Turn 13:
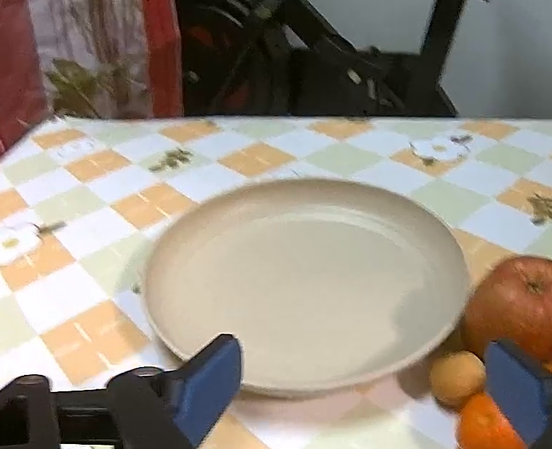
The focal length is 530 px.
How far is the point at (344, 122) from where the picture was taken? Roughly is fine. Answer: 544 mm
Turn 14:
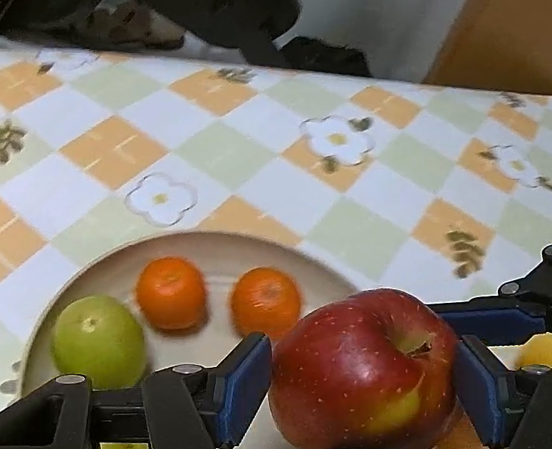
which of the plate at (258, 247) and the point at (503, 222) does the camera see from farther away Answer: The point at (503, 222)
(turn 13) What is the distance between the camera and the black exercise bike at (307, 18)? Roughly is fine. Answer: 1127 mm
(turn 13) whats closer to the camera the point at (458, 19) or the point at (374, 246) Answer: The point at (374, 246)
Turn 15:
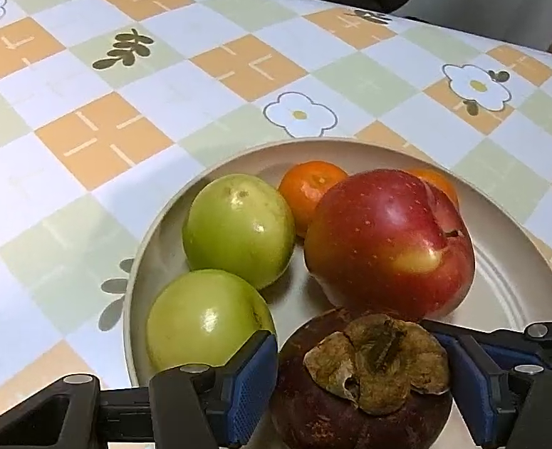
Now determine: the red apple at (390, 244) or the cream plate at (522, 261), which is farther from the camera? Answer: The cream plate
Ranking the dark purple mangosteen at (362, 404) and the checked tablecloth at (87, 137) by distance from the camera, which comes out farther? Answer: The checked tablecloth
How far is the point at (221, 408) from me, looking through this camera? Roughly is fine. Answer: 97 mm
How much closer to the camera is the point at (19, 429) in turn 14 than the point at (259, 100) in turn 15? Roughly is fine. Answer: 229 mm
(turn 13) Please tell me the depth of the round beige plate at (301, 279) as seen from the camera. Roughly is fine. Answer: 332 mm
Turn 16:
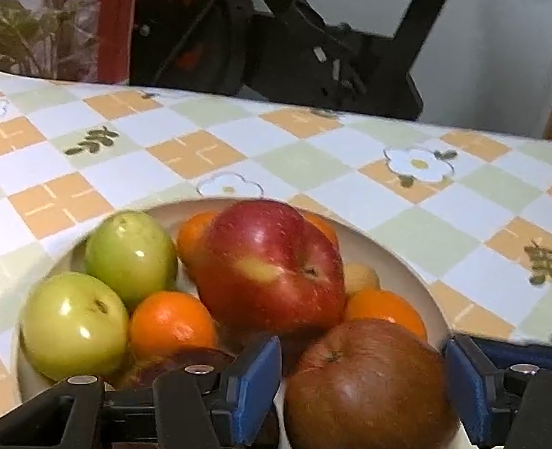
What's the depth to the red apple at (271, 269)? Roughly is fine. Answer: 204 mm
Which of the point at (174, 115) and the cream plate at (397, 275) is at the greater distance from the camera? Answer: The point at (174, 115)
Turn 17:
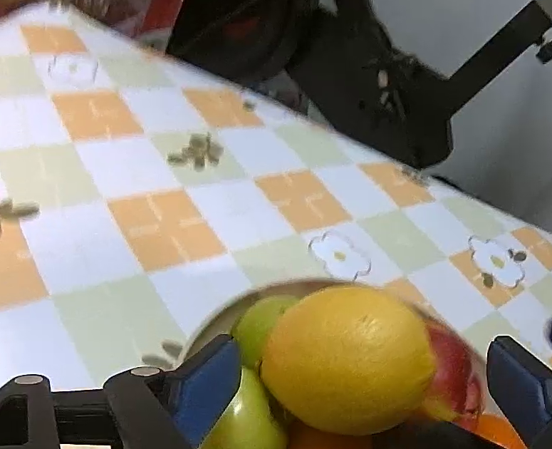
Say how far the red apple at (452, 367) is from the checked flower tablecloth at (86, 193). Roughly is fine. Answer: 218 mm
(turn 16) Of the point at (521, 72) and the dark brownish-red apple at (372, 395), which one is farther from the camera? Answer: The point at (521, 72)
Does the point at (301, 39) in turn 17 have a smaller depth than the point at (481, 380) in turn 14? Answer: No
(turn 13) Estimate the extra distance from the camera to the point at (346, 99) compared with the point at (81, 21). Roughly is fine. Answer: 233 mm
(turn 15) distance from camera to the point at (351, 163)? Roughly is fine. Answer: 258 mm
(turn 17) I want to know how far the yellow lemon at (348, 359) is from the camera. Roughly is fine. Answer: 172 mm
